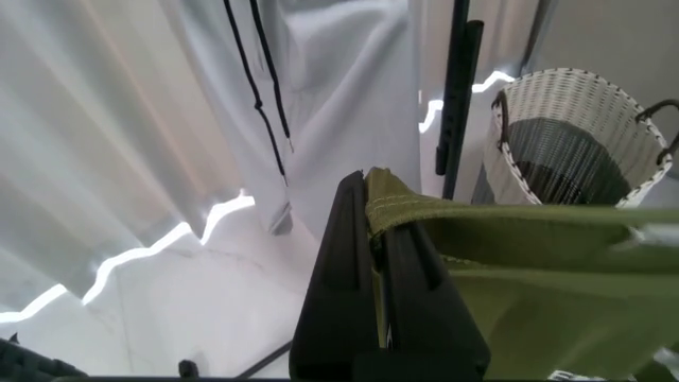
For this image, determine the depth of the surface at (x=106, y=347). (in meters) 1.008 m.
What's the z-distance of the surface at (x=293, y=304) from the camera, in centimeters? The surface at (x=293, y=304) sits about 103.4 cm away.
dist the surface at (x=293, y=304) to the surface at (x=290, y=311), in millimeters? I get 24 mm.
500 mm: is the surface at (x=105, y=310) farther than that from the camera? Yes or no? Yes
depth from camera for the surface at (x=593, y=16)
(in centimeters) It's 119.7 cm away.
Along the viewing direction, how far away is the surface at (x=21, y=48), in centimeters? It's 73.3 cm away.
